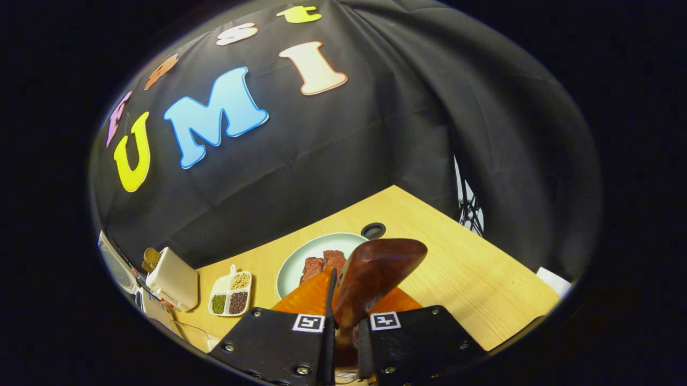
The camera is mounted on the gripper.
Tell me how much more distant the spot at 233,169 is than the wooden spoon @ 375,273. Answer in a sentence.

With the wooden spoon @ 375,273 set to zero depth, the spot at 233,169 sits at 38.5 centimetres.

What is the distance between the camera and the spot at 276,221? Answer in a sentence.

The spot at 276,221 appears at a camera distance of 52.8 centimetres.

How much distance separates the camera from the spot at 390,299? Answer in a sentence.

In camera coordinates, the spot at 390,299 has a depth of 8.6 centimetres.

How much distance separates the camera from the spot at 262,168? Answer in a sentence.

Seen from the camera, the spot at 262,168 lies at a depth of 47.4 centimetres.

